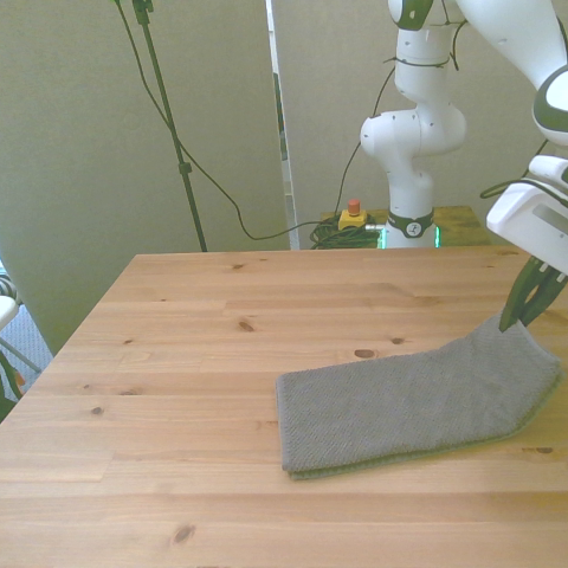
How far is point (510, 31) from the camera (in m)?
0.646
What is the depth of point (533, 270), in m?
0.551
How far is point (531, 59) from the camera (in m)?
0.672
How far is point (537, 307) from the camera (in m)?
0.567
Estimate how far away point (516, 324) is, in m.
0.577
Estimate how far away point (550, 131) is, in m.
0.554
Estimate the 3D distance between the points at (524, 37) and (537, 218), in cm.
30.8
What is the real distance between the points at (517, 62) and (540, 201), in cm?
29.4
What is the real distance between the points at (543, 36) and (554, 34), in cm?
1.5
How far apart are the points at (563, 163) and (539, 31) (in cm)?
28.0
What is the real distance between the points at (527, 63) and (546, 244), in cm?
31.8
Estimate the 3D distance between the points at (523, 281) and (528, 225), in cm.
7.6
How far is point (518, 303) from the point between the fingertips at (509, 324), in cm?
3.6
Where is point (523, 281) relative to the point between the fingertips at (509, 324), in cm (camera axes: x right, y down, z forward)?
1.0, -5.6, -2.1
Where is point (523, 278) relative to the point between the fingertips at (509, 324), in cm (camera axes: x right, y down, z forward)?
1.0, -5.9, -2.0
